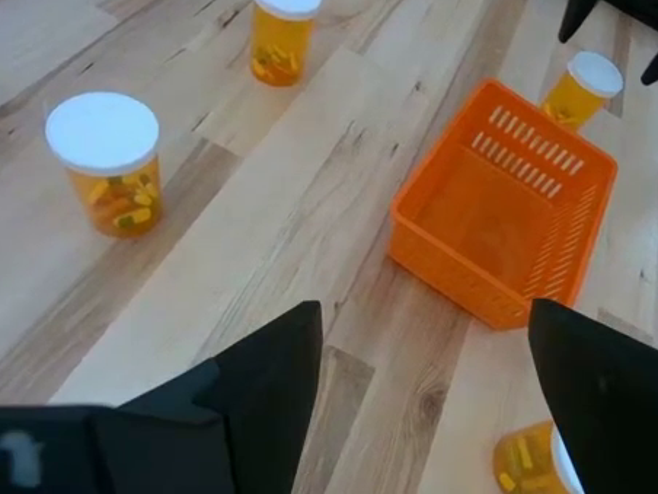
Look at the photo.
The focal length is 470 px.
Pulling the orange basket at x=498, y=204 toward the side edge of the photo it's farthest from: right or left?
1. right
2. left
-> 2.
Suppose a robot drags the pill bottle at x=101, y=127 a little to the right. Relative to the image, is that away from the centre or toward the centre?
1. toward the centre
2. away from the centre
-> 1.
